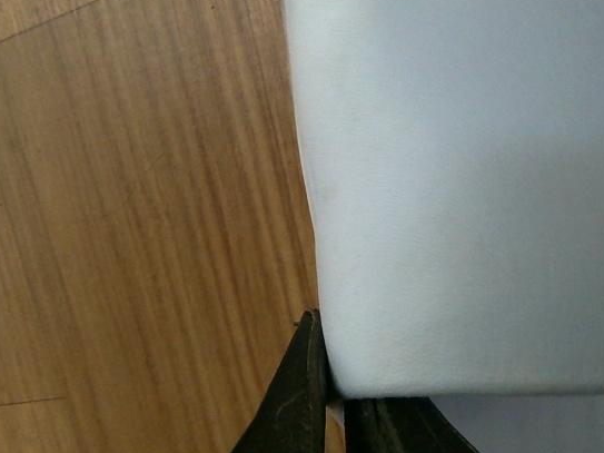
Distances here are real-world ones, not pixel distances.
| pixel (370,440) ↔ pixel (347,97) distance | 5 cm |
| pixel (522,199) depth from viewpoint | 6 cm |
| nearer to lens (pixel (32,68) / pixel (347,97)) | pixel (347,97) |
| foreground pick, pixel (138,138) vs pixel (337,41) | pixel (337,41) |
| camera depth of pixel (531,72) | 7 cm |
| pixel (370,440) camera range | 7 cm |
